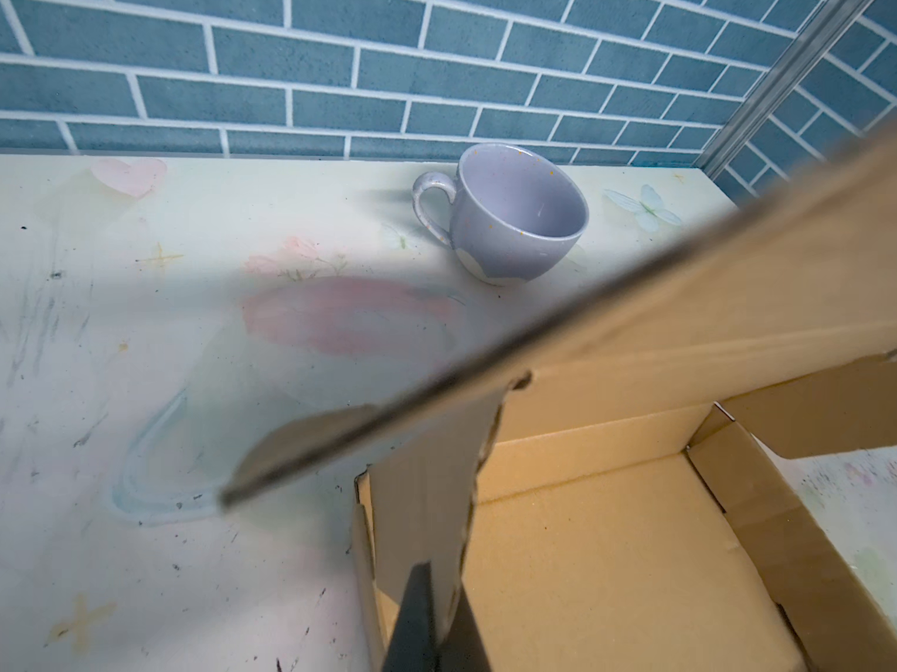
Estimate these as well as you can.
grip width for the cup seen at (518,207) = 0.12 metres
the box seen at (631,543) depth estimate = 0.26 metres
